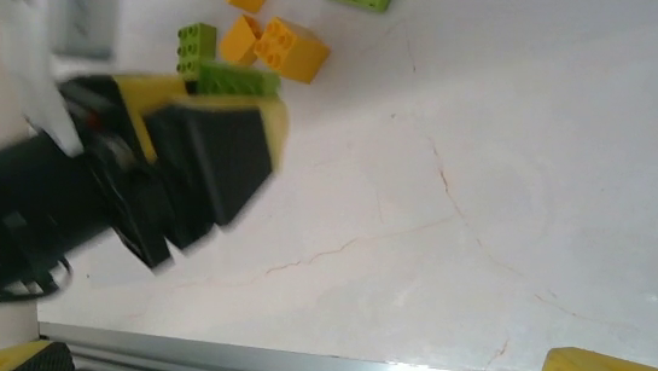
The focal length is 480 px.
**Question:** Which of the orange-yellow brick at x=289, y=47 and the orange-yellow lego at x=237, y=45 is the more distant one from the gripper's fingertips?
**Answer:** The orange-yellow lego.

**Question:** As seen in the frame, on which horizontal side of the fingertips is the green lego at x=197, y=38?
**Answer:** Left.

